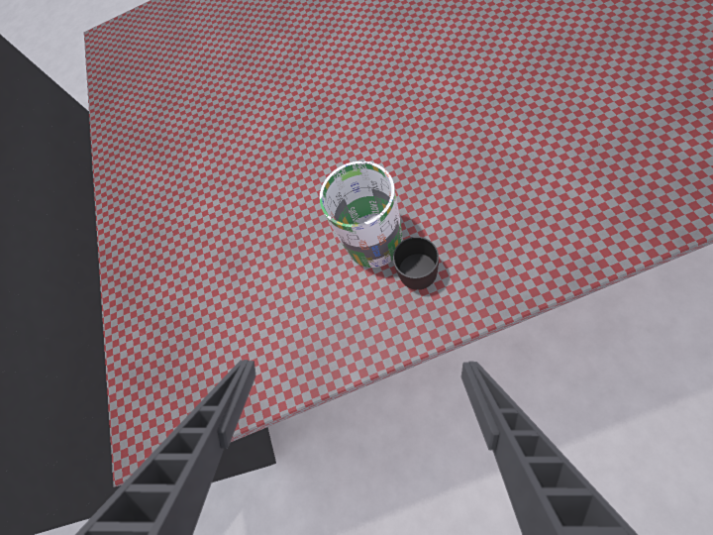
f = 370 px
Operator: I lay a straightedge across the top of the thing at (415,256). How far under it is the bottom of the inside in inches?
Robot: 1.6 inches.
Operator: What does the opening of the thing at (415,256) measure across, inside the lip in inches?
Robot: 1.8 inches.
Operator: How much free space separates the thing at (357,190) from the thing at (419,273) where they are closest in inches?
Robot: 0.3 inches.
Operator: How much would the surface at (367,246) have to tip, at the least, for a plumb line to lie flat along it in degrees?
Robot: 1°.
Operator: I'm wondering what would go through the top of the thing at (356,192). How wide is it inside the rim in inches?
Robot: 2.7 inches.
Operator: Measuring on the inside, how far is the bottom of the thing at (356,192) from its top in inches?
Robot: 3.9 inches.
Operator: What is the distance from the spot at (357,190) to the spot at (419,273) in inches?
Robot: 4.6 inches.
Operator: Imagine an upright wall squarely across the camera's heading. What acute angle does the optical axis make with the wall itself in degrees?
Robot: 25°.
